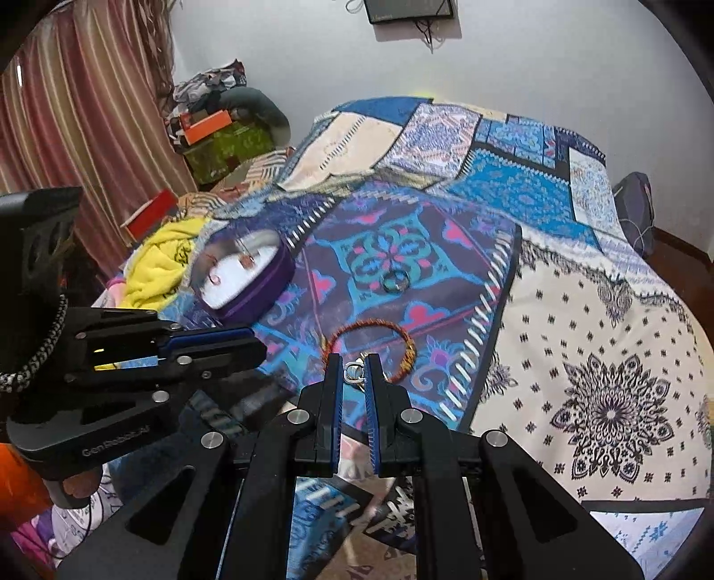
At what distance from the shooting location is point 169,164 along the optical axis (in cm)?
139.0

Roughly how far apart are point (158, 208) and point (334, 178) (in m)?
0.987

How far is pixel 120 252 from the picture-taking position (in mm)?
1308

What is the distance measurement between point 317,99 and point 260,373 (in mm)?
1630

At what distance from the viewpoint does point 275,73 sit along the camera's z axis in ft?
4.007

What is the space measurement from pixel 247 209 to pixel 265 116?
1.387m

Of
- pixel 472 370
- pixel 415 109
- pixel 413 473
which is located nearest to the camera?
pixel 413 473

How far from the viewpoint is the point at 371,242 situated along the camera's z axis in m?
0.249

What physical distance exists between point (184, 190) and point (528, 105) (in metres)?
2.070

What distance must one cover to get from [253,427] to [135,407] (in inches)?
3.93

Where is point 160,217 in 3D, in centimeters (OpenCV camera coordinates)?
(-85.6, -35.8, 101.1)

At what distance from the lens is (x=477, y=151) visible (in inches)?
18.44

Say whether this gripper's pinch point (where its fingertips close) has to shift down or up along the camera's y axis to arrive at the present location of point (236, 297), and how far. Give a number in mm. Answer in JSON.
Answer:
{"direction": "up", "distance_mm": 35}

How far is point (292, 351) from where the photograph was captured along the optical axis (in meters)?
0.201

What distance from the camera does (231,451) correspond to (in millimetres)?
64

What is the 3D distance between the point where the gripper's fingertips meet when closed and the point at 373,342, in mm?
68

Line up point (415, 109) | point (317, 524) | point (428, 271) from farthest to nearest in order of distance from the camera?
point (415, 109), point (428, 271), point (317, 524)

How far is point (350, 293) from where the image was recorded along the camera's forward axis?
224 mm

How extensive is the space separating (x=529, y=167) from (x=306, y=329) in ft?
1.766

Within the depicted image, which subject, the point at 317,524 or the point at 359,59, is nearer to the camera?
the point at 317,524

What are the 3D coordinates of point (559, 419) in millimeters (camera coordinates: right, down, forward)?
(129, 76, 118)

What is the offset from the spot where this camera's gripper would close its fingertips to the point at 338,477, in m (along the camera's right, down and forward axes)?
(-0.006, 0.071, 0.008)

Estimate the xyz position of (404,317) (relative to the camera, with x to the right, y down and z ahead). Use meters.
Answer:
(0.041, 0.016, 0.199)

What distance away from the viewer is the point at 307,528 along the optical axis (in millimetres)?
115

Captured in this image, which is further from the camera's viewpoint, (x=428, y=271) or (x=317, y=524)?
(x=428, y=271)

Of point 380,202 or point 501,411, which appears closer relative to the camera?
point 501,411

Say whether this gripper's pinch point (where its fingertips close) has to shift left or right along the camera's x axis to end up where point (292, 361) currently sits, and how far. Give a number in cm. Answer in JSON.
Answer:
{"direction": "left", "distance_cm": 4.2}
